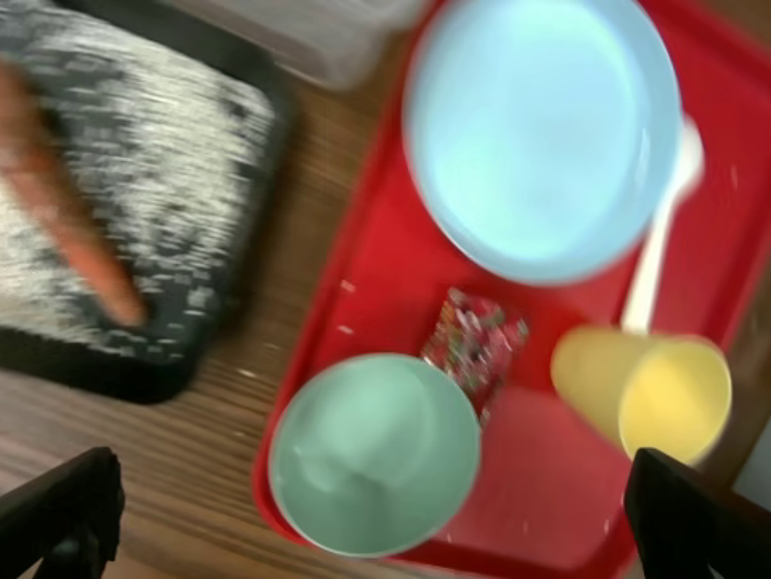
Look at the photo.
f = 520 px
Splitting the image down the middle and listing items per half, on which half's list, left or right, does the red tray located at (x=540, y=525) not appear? Left.
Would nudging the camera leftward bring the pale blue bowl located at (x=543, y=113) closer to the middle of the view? No.
